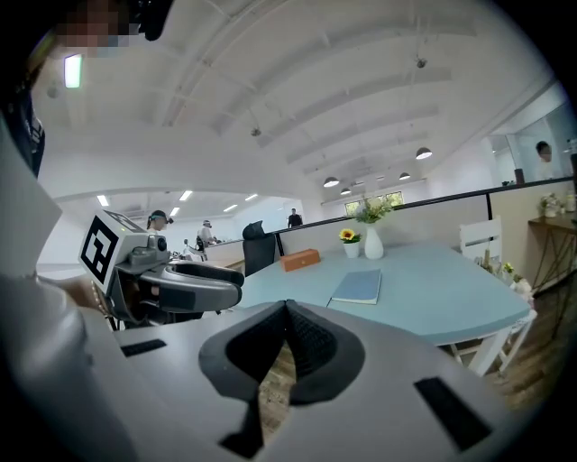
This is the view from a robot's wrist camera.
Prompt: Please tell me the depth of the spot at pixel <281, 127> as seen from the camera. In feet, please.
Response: It's about 10.1 feet away.

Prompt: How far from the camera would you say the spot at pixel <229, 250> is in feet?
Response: It's roughly 6.0 feet from the lens.

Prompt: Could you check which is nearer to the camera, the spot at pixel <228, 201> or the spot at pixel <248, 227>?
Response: It's the spot at pixel <248, 227>.

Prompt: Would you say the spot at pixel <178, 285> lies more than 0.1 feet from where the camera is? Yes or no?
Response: yes

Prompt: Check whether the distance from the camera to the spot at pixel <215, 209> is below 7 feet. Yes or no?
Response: no

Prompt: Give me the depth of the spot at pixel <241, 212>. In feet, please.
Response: Roughly 18.7 feet.

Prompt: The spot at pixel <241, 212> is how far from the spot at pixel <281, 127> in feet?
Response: The distance is about 12.2 feet.

